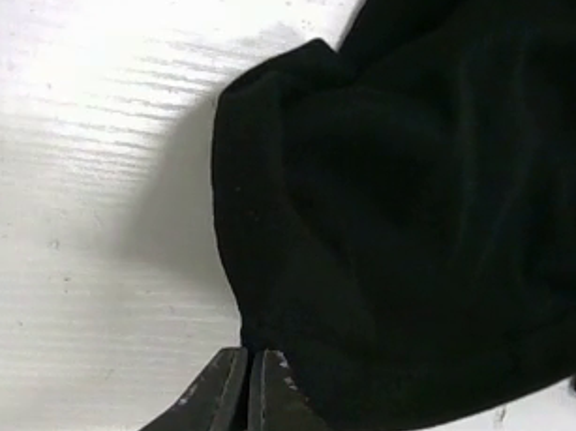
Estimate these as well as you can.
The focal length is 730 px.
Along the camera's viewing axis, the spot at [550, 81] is 25.9 centimeters out.
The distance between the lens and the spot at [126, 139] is 21.8 centimeters.
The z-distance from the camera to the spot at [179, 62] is 22.5 centimeters.
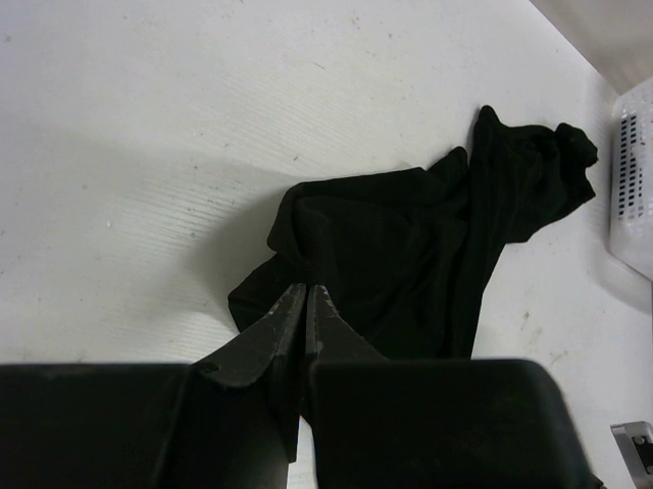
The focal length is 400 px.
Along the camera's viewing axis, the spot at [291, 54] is 31.4 centimeters out.
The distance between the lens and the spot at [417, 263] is 36.4 centimeters.
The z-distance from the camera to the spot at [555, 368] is 48.4 centimeters.
